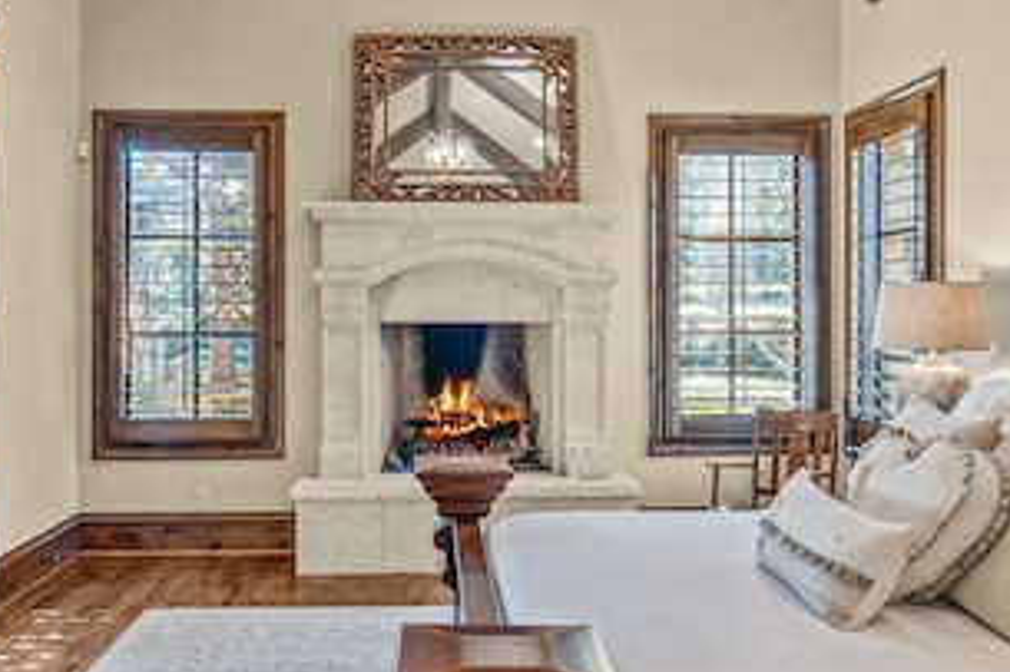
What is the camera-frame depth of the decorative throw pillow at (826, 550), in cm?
199.0
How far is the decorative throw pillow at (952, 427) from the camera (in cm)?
224.0
